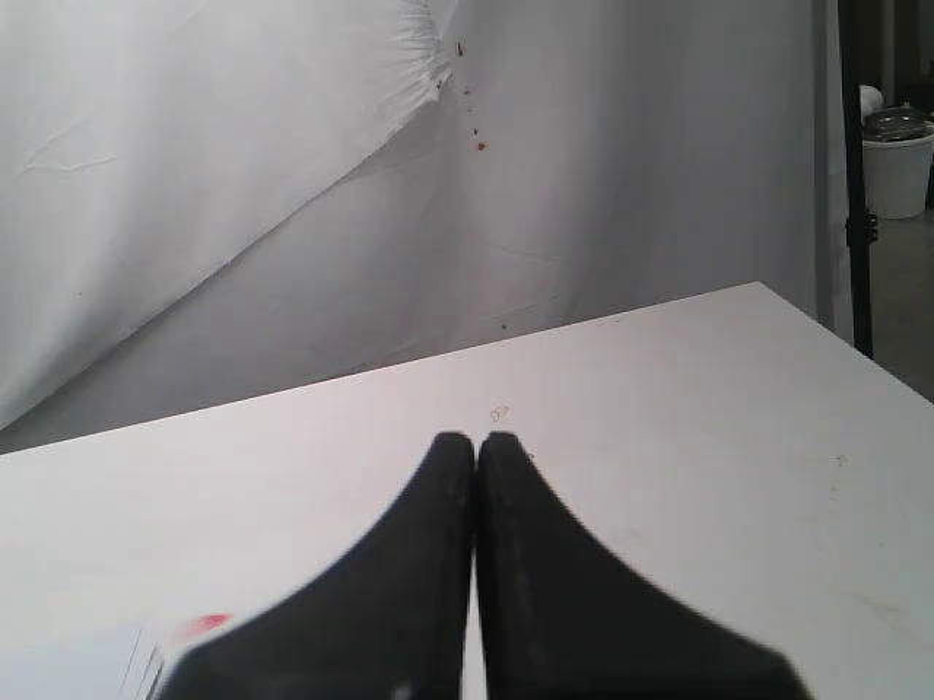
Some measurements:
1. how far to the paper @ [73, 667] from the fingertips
about 15.5 inches
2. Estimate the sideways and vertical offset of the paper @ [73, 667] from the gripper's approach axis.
left 8.6 inches / down 9.8 inches
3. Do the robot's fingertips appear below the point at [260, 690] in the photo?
no
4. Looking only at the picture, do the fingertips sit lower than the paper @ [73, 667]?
no
